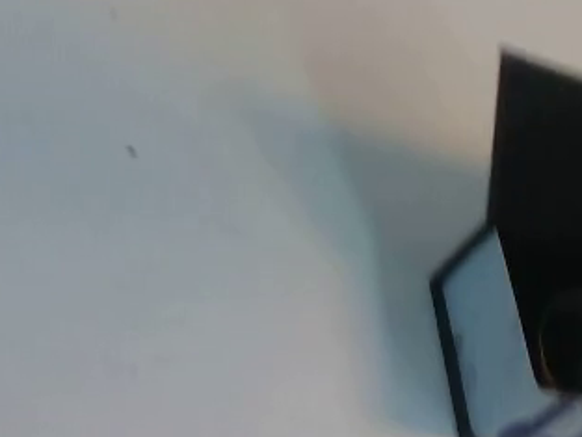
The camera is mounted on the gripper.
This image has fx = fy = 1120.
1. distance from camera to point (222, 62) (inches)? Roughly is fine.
16 inches
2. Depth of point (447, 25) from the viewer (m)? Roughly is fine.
0.48 metres
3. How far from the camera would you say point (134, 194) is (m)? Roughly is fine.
0.34 metres
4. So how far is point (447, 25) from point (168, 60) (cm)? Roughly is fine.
15 centimetres
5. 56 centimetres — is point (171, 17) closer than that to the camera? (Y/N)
Y
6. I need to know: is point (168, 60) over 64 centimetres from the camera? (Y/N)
N
